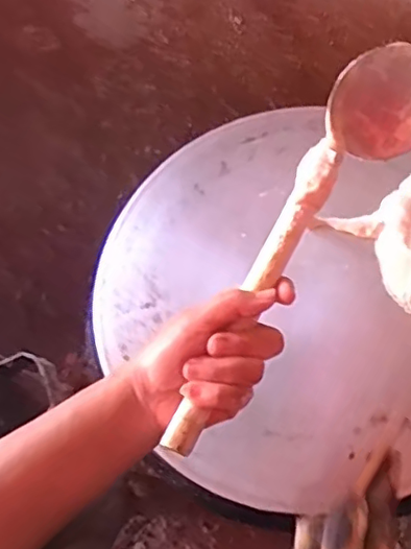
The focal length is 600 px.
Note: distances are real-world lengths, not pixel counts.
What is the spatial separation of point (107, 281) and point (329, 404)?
0.770 feet

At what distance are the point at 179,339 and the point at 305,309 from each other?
0.482 feet

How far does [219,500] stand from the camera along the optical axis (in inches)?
18.83

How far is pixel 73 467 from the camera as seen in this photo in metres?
0.39

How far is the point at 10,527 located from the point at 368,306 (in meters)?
0.31

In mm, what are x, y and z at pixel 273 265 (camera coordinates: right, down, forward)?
(50, -6, 426)

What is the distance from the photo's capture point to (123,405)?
400 millimetres

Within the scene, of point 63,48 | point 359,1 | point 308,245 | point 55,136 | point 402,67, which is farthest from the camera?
point 55,136

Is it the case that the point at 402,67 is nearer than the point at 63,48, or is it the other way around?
the point at 402,67

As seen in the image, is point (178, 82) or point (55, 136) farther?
point (55, 136)

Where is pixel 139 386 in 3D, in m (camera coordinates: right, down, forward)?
(-0.040, 0.073, 0.401)

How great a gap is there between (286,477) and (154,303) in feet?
0.63

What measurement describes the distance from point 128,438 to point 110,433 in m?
0.01

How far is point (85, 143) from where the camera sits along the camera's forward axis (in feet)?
3.71

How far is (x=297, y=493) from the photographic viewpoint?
458 millimetres

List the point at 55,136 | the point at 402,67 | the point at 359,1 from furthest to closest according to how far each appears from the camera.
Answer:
1. the point at 55,136
2. the point at 359,1
3. the point at 402,67

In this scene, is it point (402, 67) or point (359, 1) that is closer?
point (402, 67)

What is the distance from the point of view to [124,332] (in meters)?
0.55

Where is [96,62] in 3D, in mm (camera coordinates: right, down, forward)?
(-159, -324, 968)

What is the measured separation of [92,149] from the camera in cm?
114.4

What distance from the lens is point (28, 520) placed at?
1.252 ft

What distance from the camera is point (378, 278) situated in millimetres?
508

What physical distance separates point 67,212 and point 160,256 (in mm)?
683
